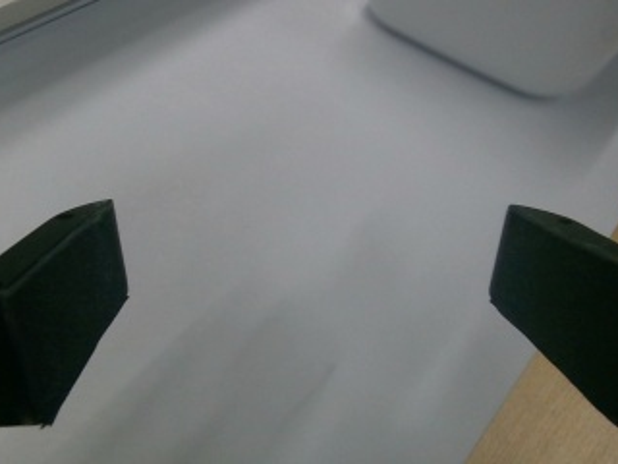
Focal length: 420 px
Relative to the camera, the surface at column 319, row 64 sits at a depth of 20 cm.
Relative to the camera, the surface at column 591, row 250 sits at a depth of 7 cm.
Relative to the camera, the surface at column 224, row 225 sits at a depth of 15 cm.
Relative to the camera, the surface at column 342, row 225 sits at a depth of 16 cm.
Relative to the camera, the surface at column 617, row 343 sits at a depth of 7 cm.
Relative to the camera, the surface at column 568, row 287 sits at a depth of 8 cm.
